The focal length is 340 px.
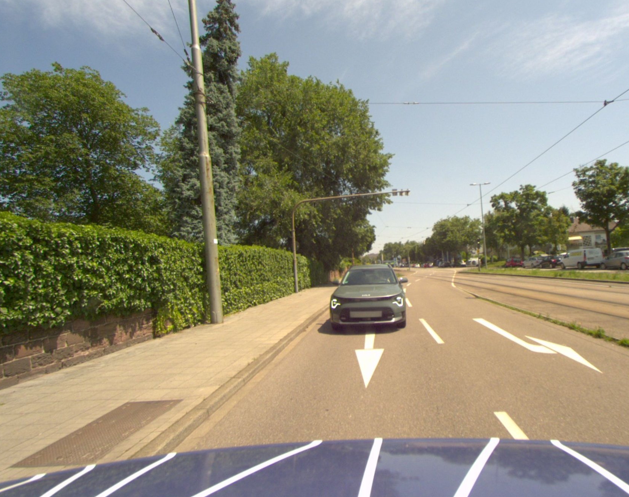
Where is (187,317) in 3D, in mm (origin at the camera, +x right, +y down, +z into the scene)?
(-3096, 1802, 9534)

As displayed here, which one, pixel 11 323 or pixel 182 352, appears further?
pixel 182 352

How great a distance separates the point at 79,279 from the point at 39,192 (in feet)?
44.2

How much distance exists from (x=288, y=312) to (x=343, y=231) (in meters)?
14.9

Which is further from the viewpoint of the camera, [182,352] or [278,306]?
[278,306]

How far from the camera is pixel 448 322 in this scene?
9696 millimetres

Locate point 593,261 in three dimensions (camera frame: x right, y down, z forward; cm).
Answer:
(2542, 109, 2699)

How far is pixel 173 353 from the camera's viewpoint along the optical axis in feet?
24.6

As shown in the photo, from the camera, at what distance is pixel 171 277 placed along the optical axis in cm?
880

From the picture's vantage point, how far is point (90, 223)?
20.0m

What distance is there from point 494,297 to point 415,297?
398 cm

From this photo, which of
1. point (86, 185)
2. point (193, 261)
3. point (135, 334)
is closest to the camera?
point (135, 334)

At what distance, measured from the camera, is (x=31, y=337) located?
5.74m

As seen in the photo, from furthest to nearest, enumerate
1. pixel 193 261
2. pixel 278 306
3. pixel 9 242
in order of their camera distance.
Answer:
pixel 278 306 > pixel 193 261 > pixel 9 242

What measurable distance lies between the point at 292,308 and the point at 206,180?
5784 mm

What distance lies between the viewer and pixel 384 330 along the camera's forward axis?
7990mm

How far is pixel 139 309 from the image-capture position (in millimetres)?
7741

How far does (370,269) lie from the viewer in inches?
391

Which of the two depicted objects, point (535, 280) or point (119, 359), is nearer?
point (119, 359)

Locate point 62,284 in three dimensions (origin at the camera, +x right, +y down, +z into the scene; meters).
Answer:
(-3.72, 0.58, 6.09)

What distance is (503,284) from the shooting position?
21.7m

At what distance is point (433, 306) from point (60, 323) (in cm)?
1173

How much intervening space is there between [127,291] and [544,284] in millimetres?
21266
